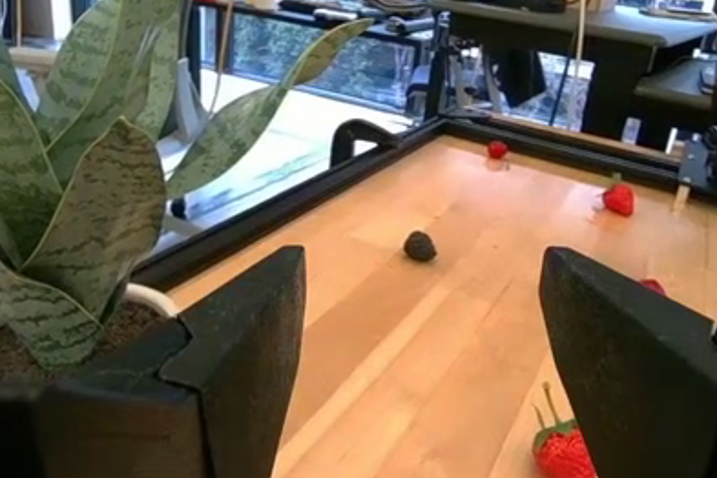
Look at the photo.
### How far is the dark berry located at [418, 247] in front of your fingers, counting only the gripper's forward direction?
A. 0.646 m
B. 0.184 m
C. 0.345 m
C

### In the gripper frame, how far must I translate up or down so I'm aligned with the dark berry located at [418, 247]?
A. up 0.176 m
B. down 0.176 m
B

